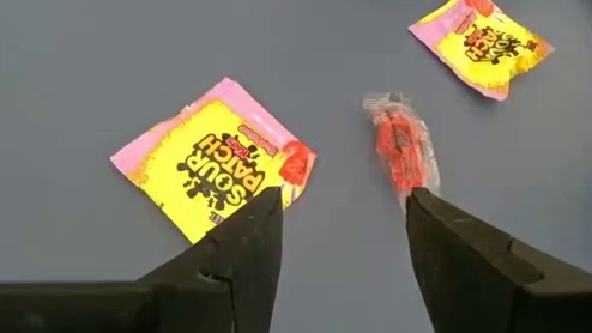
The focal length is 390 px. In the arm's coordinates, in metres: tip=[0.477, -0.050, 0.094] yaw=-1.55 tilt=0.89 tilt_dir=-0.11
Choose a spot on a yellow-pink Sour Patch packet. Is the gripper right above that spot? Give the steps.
Yellow-pink Sour Patch packet: pixel (213, 159)
Going straight down, the gripper lands at: (301, 267)
Error right in the image: about -0.047 m
Error up in the image: about 0.050 m
Image right, in the arm's axes = (cos(yaw), sin(yaw)) = (cos(-1.55), sin(-1.55)) = (0.021, -1.000)
Image up, in the arm's axes = (-sin(yaw), cos(yaw)) = (1.000, 0.021)
Move = error right * image right + error up * image up = -0.047 * (0.021, -1.000) + 0.050 * (1.000, 0.021) = (0.049, 0.048) m
Target = tip + move = (0.477, -0.050) + (0.049, 0.048) = (0.526, -0.002) m
Length of the move = sqrt(0.049^2 + 0.048^2) = 0.069 m
Lined up (within 0.02 m)? 0.069 >= 0.02, so no
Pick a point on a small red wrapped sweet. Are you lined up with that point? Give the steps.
Small red wrapped sweet: pixel (403, 144)
Going straight down, the gripper lands at: (301, 267)
Error right in the image: about 0.054 m
Error up in the image: about 0.066 m
Image right, in the arm's axes = (cos(yaw), sin(yaw)) = (cos(-1.55), sin(-1.55)) = (0.021, -1.000)
Image up, in the arm's axes = (-sin(yaw), cos(yaw)) = (1.000, 0.021)
Move = error right * image right + error up * image up = 0.054 * (0.021, -1.000) + 0.066 * (1.000, 0.021) = (0.067, -0.053) m
Target = tip + move = (0.477, -0.050) + (0.067, -0.053) = (0.544, -0.103) m
Length of the move = sqrt(0.067^2 + (-0.053)^2) = 0.085 m
Lined up (within 0.02 m)? 0.085 >= 0.02, so no
